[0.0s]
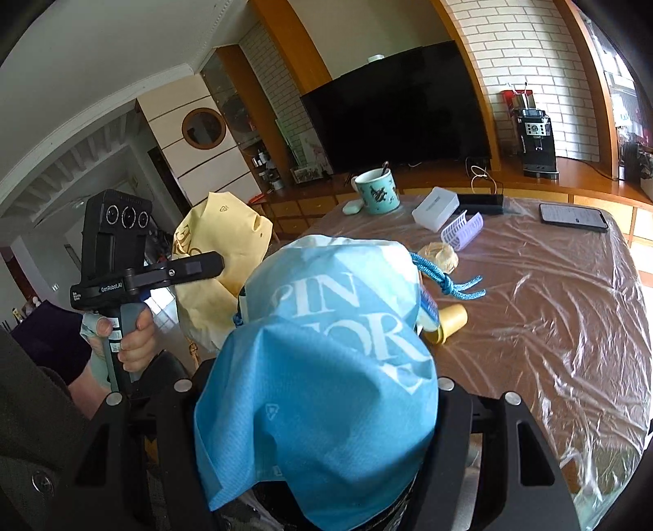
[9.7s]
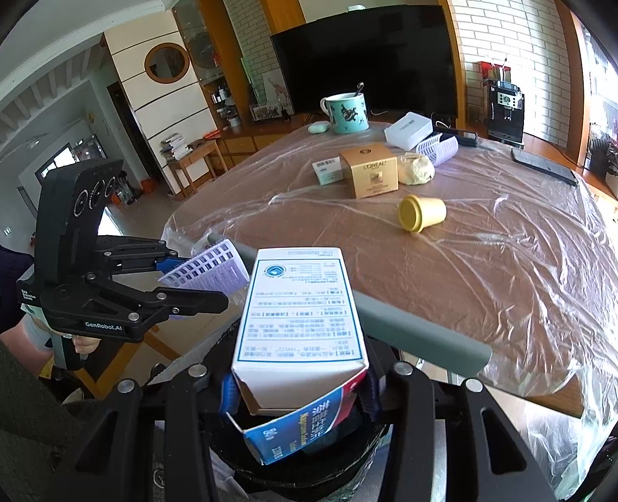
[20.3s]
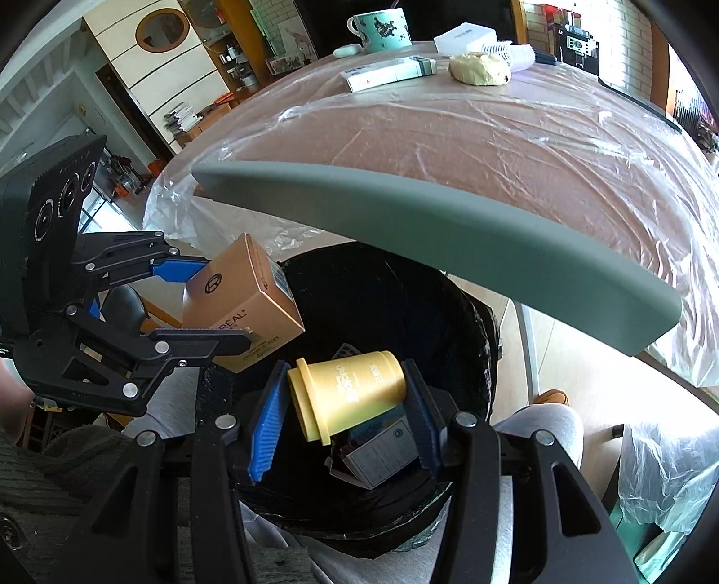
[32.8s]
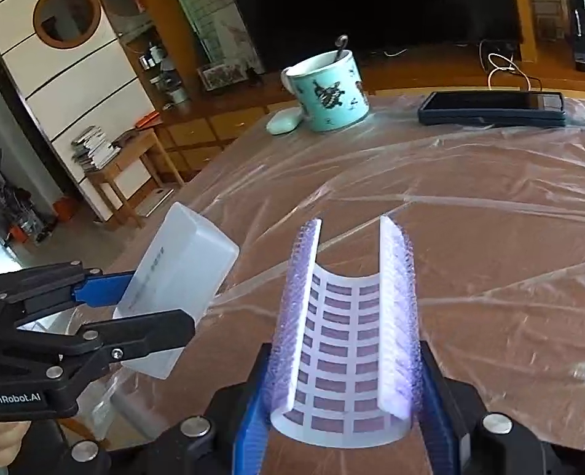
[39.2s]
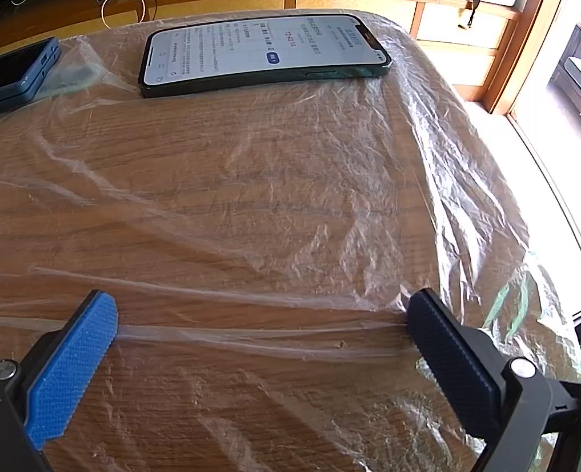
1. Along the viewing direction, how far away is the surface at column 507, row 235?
13.1 cm
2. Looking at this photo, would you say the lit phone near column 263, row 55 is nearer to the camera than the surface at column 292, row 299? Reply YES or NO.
NO
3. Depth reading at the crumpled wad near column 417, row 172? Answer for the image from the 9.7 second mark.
27.4 cm
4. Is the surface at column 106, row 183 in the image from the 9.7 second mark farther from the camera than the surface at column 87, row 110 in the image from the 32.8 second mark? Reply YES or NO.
NO
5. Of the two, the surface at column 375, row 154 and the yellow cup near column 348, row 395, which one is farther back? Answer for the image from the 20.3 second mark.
the surface at column 375, row 154
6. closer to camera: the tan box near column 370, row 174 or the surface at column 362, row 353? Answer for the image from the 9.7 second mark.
the surface at column 362, row 353
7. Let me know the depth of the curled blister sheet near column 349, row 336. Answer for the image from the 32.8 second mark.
9.8 cm
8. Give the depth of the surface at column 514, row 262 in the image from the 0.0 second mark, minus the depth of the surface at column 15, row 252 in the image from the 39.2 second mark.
13.4 cm
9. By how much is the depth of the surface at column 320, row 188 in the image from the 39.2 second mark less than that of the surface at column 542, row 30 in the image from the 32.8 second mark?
103.6 cm
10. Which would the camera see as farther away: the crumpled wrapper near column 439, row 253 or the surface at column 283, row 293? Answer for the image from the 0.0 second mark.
the crumpled wrapper near column 439, row 253
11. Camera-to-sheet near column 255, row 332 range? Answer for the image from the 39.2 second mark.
10.9 cm
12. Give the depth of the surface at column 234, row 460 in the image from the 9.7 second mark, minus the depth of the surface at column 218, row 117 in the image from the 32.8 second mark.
-181.6 cm
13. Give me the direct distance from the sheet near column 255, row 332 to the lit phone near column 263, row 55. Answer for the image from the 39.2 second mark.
14.5 cm
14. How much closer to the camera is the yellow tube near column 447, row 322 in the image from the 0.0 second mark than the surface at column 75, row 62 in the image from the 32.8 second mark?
198.7 cm
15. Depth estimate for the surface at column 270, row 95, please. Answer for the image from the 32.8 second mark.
176.2 cm
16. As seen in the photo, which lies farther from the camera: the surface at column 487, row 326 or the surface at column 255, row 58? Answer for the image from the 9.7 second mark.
the surface at column 255, row 58
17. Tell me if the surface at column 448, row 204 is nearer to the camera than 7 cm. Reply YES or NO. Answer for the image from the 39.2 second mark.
NO
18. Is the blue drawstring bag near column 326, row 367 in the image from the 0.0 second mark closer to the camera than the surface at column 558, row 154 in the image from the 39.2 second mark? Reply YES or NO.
YES
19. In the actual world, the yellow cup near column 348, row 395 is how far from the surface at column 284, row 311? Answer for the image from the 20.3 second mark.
6.9 cm
